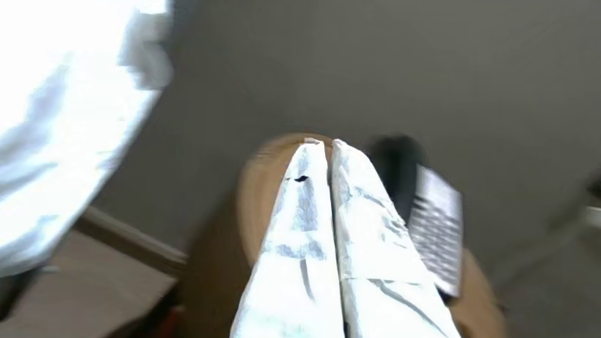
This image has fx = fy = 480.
**So which is further, the spot at (118, 228) or the spot at (45, 92)?**
spot at (118, 228)

**What's the range from the camera to the spot at (129, 333) in cm? Digits only.**
93.6

**Where along the depth axis is the spot at (198, 59), counting from the camera in cm? Digits only.**
76.9

